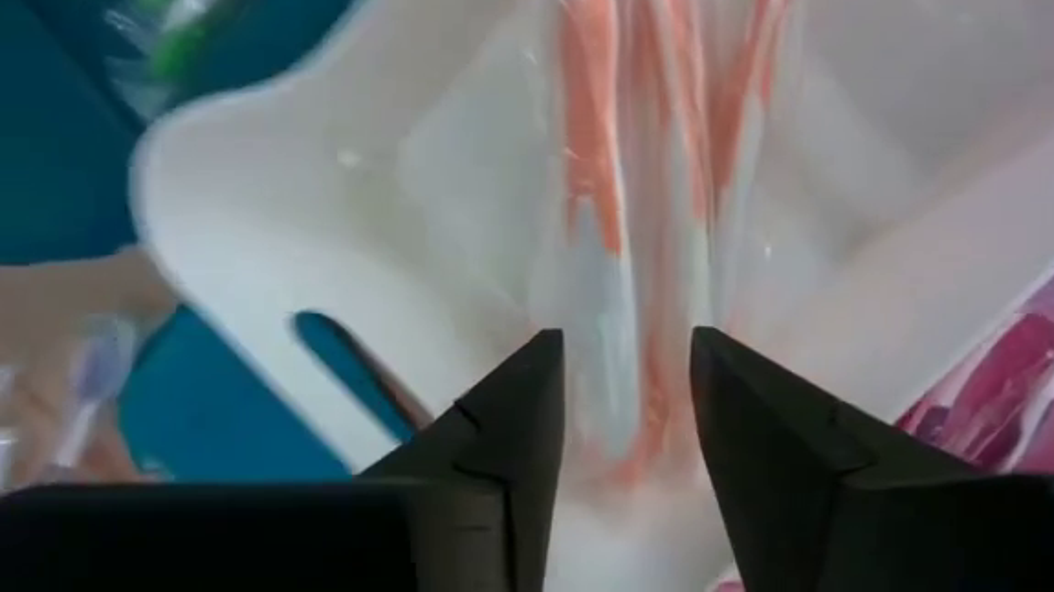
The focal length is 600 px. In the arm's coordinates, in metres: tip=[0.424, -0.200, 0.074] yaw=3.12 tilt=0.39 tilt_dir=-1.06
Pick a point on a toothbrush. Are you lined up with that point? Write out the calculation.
Toothbrush: pixel (103, 363)
Where the gripper would land: (653, 339)
Gap right in the image ≈ -0.199 m
Gap up in the image ≈ -0.023 m
Image right, in the arm's axes = (cos(yaw), sin(yaw)) = (cos(3.12), sin(3.12)) = (-1.000, 0.022)
Image up, in the arm's axes = (-sin(yaw), cos(yaw)) = (-0.022, -1.000)
Move = gap right × image right + gap up × image up = -0.199 × (-1.000, 0.022) + (-0.023) × (-0.022, -1.000) = (0.200, 0.019) m
Goal = tip + move = (0.424, -0.200) + (0.200, 0.019) = (0.624, -0.181) m
Length of the move = √(0.200² + 0.019²) = 0.201 m
Lined up (within 0.02 m)? 0.201 ≥ 0.02, so no
